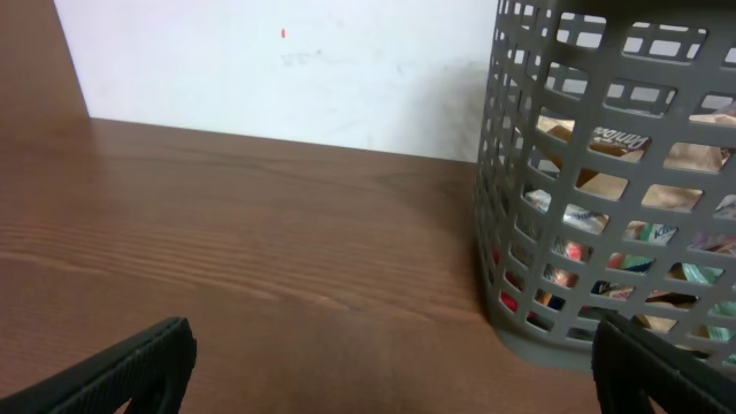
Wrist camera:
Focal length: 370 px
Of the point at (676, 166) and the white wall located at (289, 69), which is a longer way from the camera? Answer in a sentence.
My answer is the white wall located at (289, 69).
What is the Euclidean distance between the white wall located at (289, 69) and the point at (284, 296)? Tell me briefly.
roughly 38.1 cm
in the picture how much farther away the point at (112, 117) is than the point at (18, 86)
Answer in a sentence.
I'd say 11.4 cm.
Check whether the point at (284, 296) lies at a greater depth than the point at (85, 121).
No
